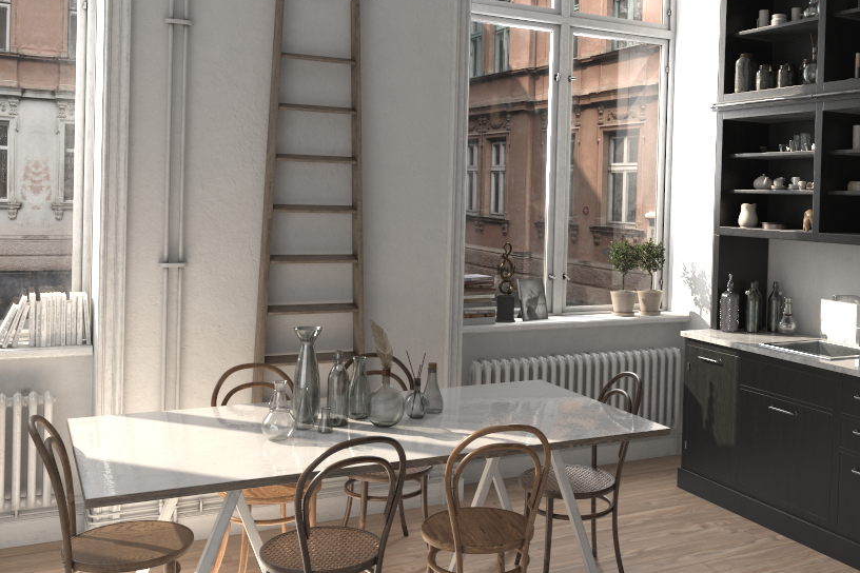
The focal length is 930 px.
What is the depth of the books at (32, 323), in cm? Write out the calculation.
Endpoints: (35, 293), (33, 347)
True size ≈ 26.1 cm
Size in the image = √((35 - 33)² + (347 - 293)²) = 54 px
Distance = focal length · true size / size in the image = 930 · 26.1 / 54 = 449.5 cm
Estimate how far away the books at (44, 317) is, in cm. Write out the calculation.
Endpoints: (45, 293), (44, 347)
True size ≈ 26.1 cm
Size in the image = √((45 - 44)² + (347 - 293)²) = 54 px
Distance = focal length · true size / size in the image = 930 · 26.1 / 54 = 449.5 cm
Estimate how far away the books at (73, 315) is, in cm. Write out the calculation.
Endpoints: (73, 291), (71, 345)
True size ≈ 26.8 cm
Size in the image = √((73 - 71)² + (345 - 291)²) = 54 px
Distance = focal length · true size / size in the image = 930 · 26.8 / 54 = 461.6 cm
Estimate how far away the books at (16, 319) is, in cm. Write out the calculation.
Endpoints: (27, 295), (1, 347)
True size ≈ 28.0 cm
Size in the image = √((27 - 1)² + (347 - 295)²) = 58 px
Distance = focal length · true size / size in the image = 930 · 28.0 / 58 = 449.0 cm
